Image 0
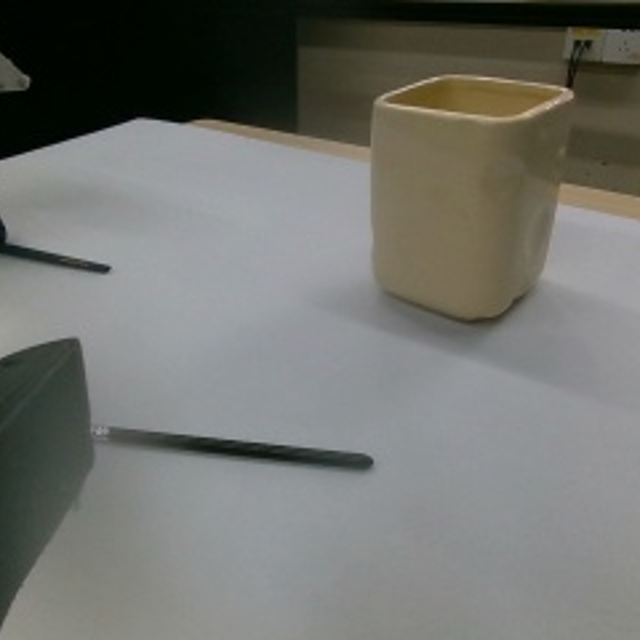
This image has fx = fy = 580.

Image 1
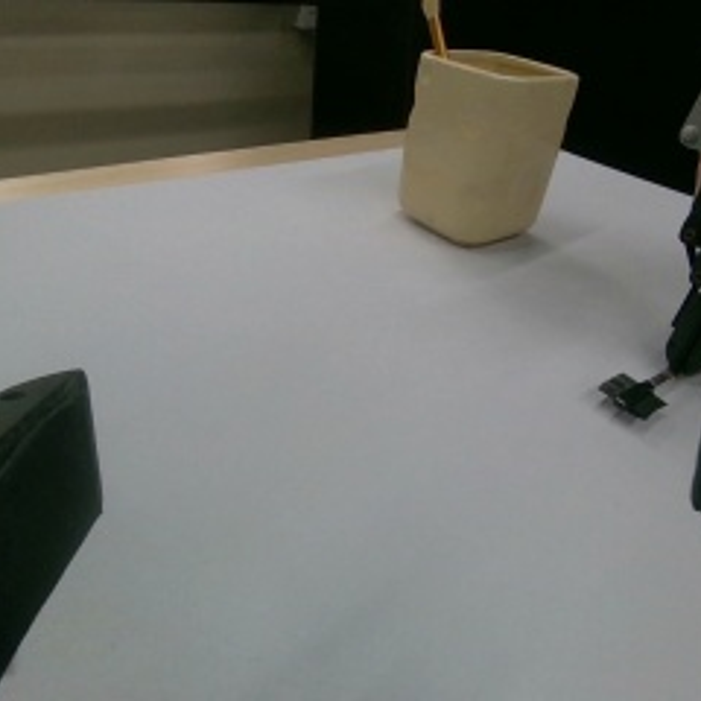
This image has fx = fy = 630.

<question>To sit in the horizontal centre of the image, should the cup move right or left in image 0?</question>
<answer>Left</answer>
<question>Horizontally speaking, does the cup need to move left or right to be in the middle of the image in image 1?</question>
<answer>Left</answer>
